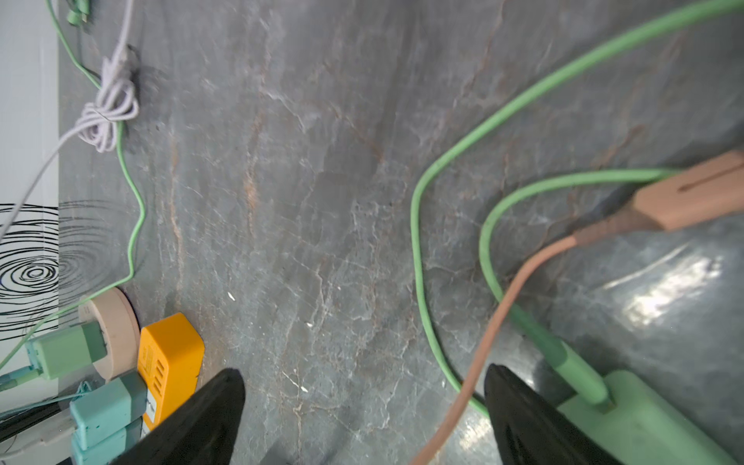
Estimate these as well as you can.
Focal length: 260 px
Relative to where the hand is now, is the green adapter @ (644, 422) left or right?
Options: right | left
right

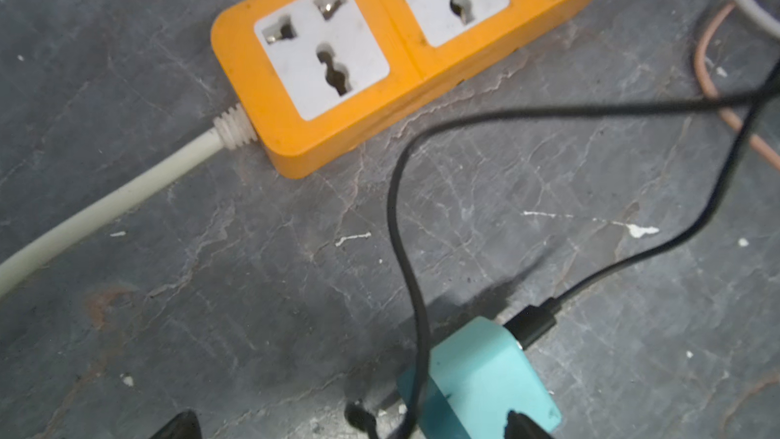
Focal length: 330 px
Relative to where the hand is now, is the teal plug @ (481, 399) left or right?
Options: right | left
right

